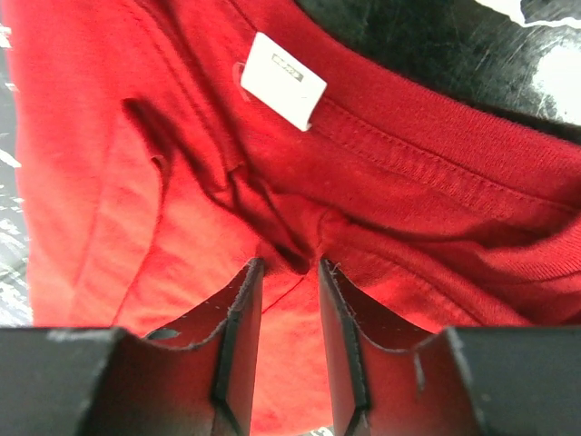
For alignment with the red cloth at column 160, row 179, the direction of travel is left.
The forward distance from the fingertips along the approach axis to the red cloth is 0.020 meters.
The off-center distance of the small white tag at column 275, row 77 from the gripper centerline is 0.004 meters left.
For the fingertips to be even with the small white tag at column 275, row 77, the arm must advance 0.020 meters.
